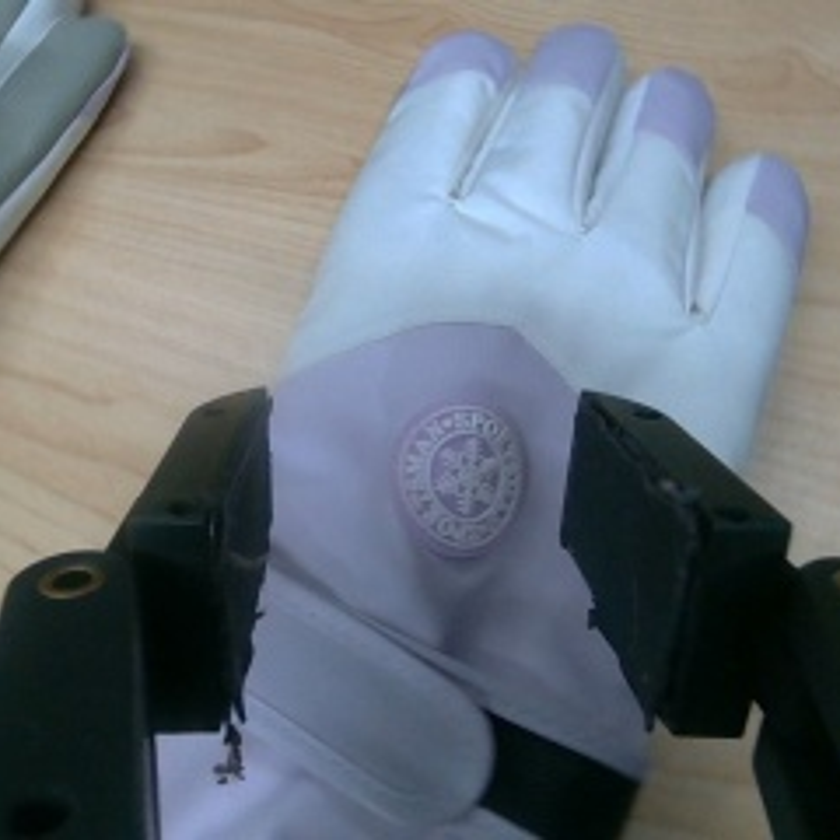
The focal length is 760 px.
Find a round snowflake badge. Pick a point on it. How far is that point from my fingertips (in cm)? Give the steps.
Where the fingertips would meet: pixel (405, 463), depth ~ 11.2 cm
Round snowflake badge: pixel (463, 463), depth ~ 14.2 cm
Forward = object depth - fingertip depth = 14.2 - 11.2 = 3.0 cm
Right of the fingertips ~ 1.3 cm
Down from the fingertips ~ 0.2 cm
Distance = sqrt(forward**2 + right**2 + down**2) = sqrt(3.0**2 + 1.3**2 + 0.2**2) = 3.3 cm
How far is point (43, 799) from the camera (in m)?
0.045
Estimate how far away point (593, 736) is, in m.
0.119
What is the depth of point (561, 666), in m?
0.124
